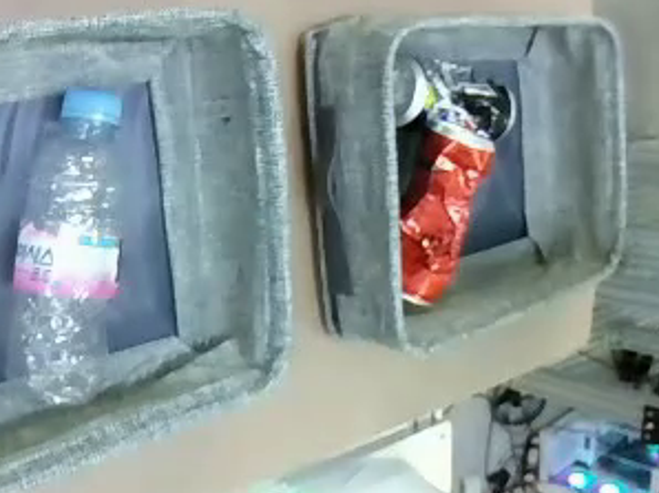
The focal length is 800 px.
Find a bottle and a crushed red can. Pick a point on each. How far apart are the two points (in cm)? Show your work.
Bottle: at (67, 248), depth ~ 37.1 cm
Crushed red can: at (450, 129), depth ~ 43.4 cm
Gap across the image ~ 21.5 cm
Depth gap = 43.4 - 37.1 = 6.3 cm
Straight-line distance = sqrt(gap across the image**2 + depth gap**2) = sqrt(21.5**2 + 6.3**2) = 22.4 cm
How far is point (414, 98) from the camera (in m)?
0.42
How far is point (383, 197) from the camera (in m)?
0.40
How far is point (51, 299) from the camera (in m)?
0.38
